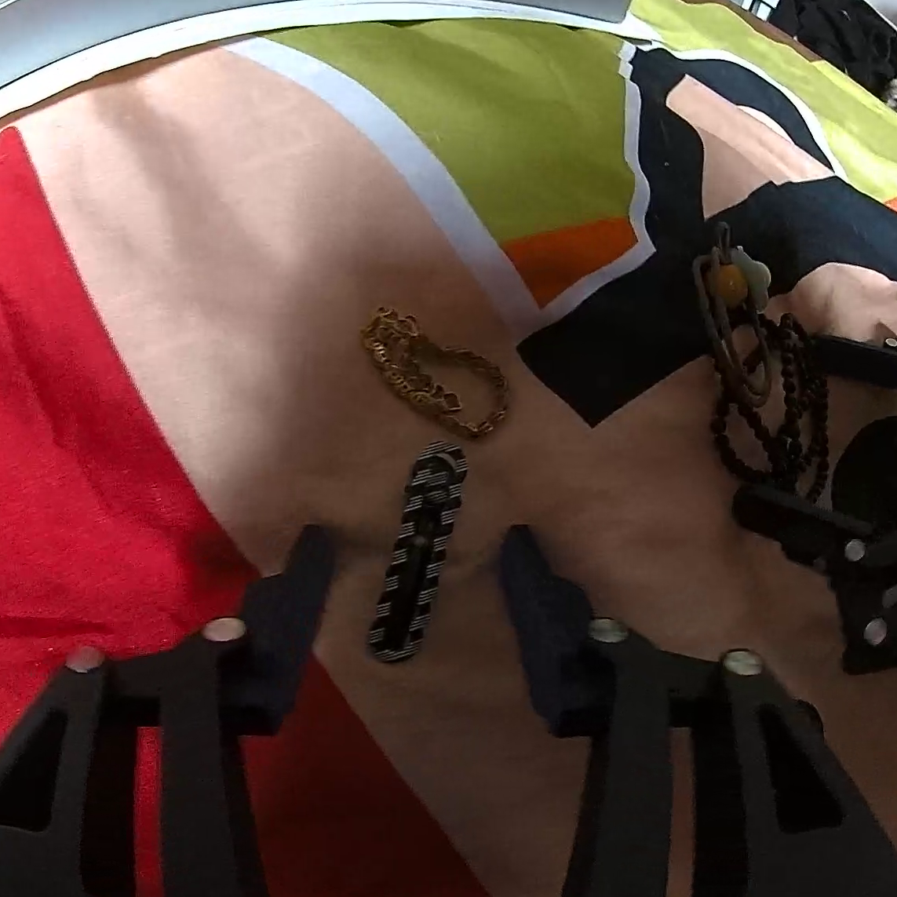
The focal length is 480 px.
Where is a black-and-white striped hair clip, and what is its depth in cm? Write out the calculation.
Location: (421, 552)
Endpoints: (394, 547), (444, 559)
Size in the image = sqrt((444 - 394)**2 + (559 - 547)**2) = 51 px
Real size ~ 1.3 cm
Depth = focal length * real size / size in the image = 480 * 1.3 / 51 = 12.2 cm
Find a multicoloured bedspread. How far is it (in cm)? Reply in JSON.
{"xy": [95, 278], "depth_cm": 11.1}
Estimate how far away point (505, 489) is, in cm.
12.8
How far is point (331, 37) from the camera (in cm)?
12.5
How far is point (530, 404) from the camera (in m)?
0.139
